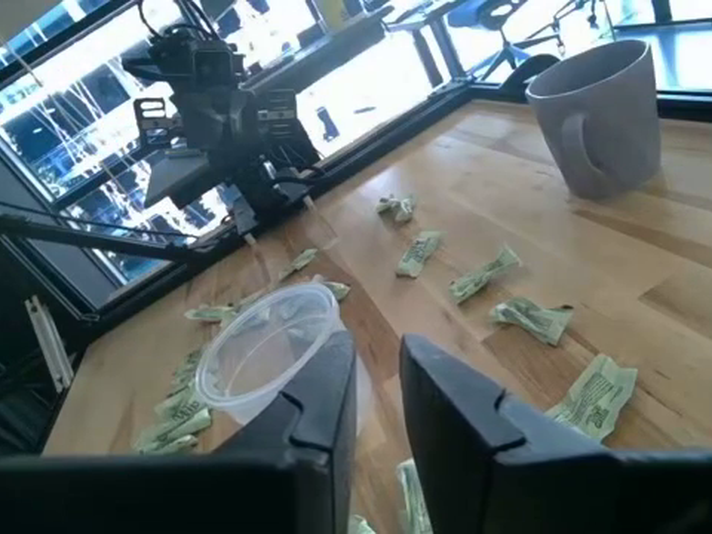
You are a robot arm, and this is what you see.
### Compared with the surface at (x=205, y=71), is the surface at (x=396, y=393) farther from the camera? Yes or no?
No

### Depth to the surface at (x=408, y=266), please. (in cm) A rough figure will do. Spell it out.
Forty-six centimetres

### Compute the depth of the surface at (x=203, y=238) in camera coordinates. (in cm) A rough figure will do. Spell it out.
Seventy-three centimetres

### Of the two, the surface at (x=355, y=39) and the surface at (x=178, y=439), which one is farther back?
The surface at (x=355, y=39)

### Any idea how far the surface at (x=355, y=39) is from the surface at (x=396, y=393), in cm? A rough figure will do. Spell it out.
One hundred centimetres

